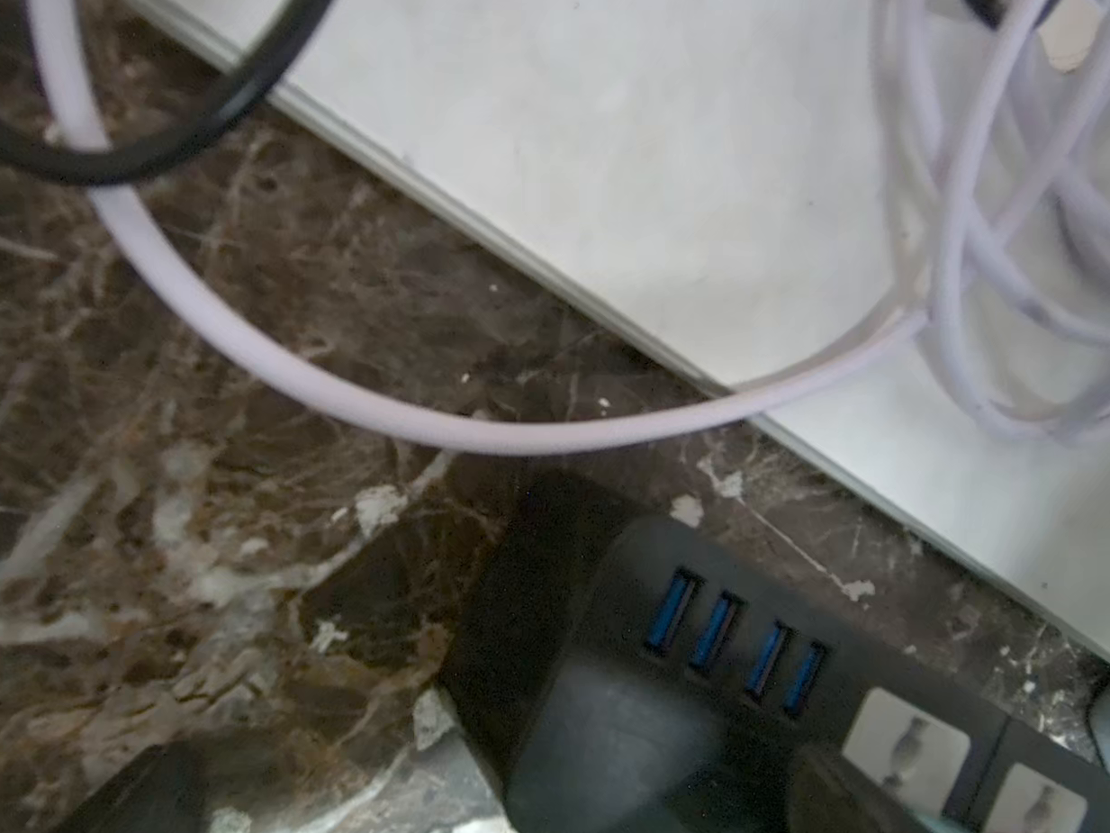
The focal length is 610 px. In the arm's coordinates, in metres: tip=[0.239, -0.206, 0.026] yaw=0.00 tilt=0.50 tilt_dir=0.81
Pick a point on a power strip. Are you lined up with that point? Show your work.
Power strip: pixel (645, 673)
Spot straight below the gripper: (485, 777)
Offset right in the picture ≈ 0.019 m
Offset up in the picture ≈ 0.020 m
Picture right, in the arm's axes = (cos(yaw), sin(yaw)) = (cos(0.00), sin(0.00)) = (1.000, 0.000)
Picture up, in the arm's axes = (-sin(yaw), cos(yaw)) = (0.000, 1.000)
Move = offset right × picture right + offset up × picture up = 0.019 × (1.000, 0.000) + 0.020 × (0.000, 1.000) = (0.019, 0.020) m
New position = tip + move = (0.239, -0.206) + (0.019, 0.020) = (0.258, -0.186) m
Distance to move = √(0.019² + 0.020²) = 0.028 m
Lined up (within 0.02 m)? 0.028 ≥ 0.02, so no
